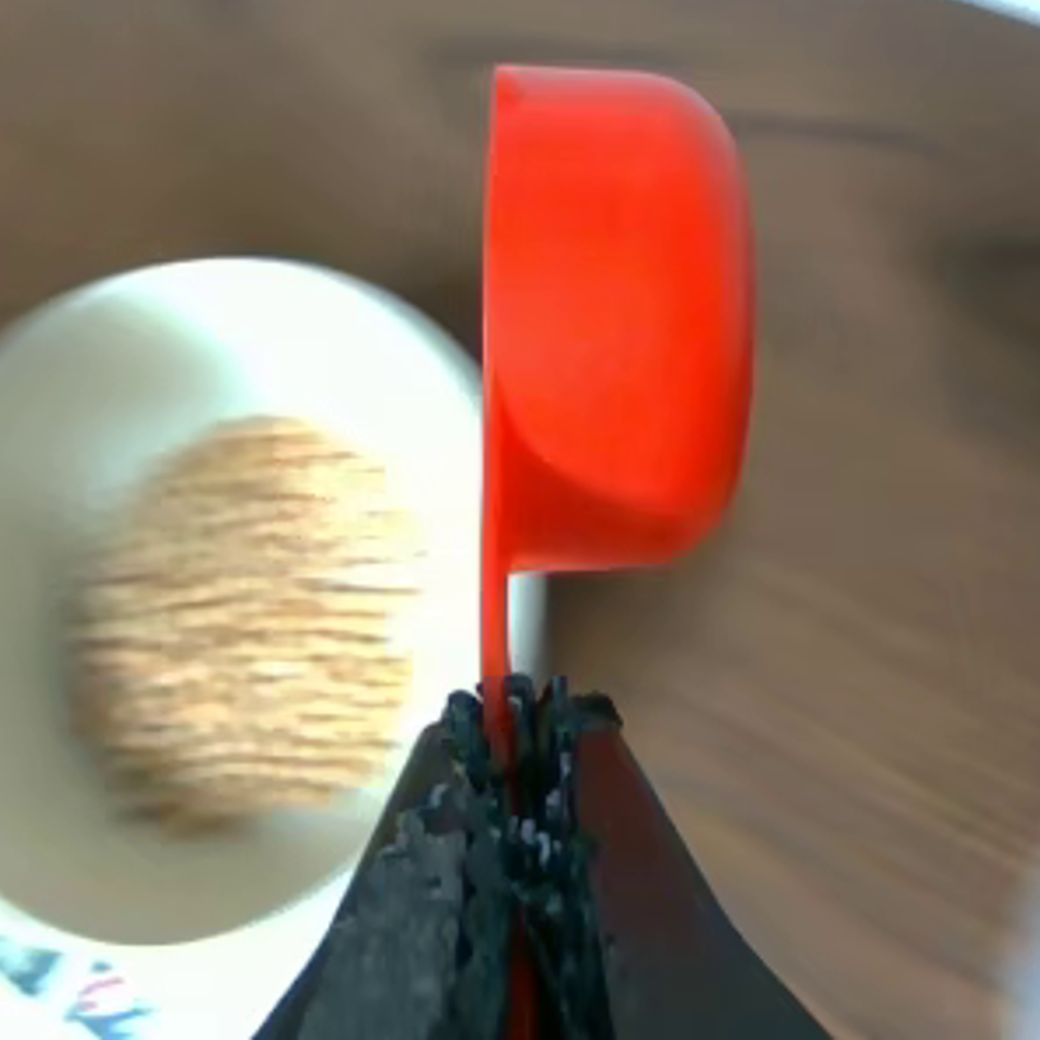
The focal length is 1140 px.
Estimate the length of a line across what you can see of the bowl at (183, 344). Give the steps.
Physical span ~ 16.7 cm
Opposite edges: (154, 947), (165, 268)
Span in the image = sqrt((165 - 154)**2 + (947 - 268)**2) = 679 px
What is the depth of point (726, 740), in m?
0.339
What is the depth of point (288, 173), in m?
0.435
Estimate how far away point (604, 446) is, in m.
0.107
